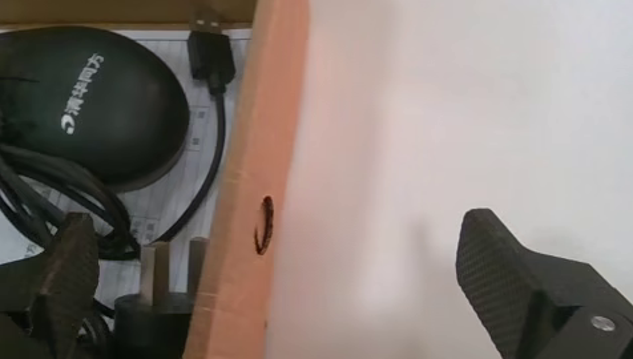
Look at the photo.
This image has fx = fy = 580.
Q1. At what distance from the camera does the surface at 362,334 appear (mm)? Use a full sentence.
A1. The distance between the lens and the surface at 362,334 is 190 mm.

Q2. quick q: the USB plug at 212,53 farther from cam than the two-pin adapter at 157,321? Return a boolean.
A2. True

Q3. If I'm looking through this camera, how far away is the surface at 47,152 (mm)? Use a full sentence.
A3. The camera is separated from the surface at 47,152 by 189 mm.

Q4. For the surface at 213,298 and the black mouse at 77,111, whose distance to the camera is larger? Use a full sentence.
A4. Of the surface at 213,298 and the black mouse at 77,111, the more remote from the camera is the black mouse at 77,111.

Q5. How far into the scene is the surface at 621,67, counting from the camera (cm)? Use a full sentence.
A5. Looking through the camera, the surface at 621,67 is about 20.1 cm away.

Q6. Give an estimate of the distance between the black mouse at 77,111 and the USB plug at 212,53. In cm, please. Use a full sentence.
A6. The distance separating the black mouse at 77,111 and the USB plug at 212,53 is roughly 5.5 cm.

